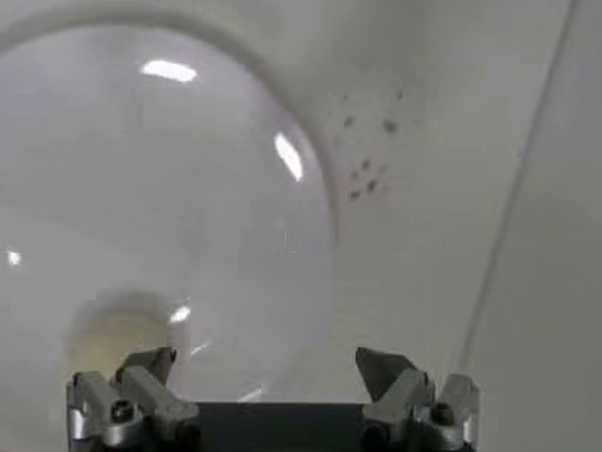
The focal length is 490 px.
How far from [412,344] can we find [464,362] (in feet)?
0.215

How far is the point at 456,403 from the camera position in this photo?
0.164m

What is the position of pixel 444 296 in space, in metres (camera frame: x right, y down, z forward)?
(0.139, 0.069, 0.495)

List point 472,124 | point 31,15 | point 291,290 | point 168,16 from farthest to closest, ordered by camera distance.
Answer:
point 472,124 → point 291,290 → point 168,16 → point 31,15

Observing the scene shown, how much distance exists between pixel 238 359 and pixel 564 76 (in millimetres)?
414

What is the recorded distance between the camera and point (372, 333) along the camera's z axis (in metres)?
0.467

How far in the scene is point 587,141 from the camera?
1.703 ft

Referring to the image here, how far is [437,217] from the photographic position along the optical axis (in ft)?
1.579

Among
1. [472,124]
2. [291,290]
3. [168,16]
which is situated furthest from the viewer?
[472,124]

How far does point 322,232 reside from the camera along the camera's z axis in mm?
412

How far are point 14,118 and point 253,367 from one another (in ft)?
0.878

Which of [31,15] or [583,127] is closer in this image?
[31,15]

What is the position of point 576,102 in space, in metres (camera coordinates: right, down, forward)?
(0.266, -0.120, 0.516)

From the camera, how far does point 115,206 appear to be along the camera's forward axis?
0.360 meters

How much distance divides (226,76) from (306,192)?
11.0 centimetres

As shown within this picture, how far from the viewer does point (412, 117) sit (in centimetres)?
45.9

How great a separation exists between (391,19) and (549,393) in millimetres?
400

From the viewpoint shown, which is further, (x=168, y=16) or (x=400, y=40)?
(x=400, y=40)

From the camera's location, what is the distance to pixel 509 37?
489 mm

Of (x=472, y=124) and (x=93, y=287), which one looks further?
(x=472, y=124)

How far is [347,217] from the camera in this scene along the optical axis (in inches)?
17.47

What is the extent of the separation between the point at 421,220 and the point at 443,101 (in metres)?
0.110

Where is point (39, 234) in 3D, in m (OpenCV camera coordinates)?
(-0.193, 0.006, 0.341)
